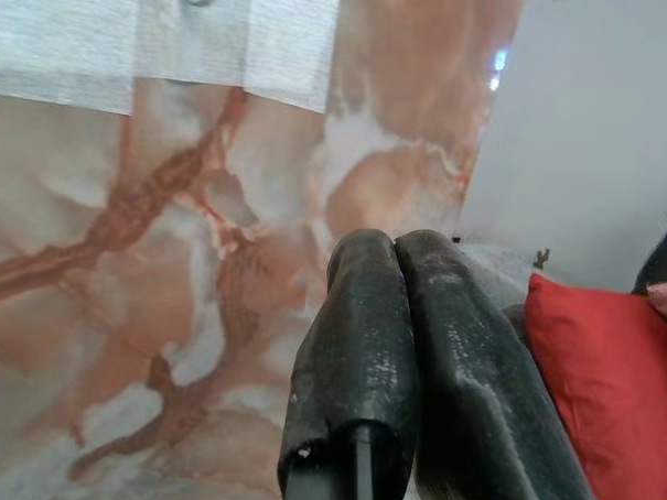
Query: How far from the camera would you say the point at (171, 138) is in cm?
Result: 13.3 cm
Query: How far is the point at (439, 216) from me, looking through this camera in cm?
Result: 24.2 cm
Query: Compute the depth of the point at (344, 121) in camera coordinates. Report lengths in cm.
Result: 17.5 cm
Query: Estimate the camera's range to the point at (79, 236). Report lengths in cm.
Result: 12.8 cm
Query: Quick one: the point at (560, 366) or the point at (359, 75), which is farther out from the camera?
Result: the point at (560, 366)
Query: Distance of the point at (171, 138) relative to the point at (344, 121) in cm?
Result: 7.0 cm
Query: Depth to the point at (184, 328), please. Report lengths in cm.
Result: 16.4 cm
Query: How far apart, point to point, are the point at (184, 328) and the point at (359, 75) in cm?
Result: 11.8 cm
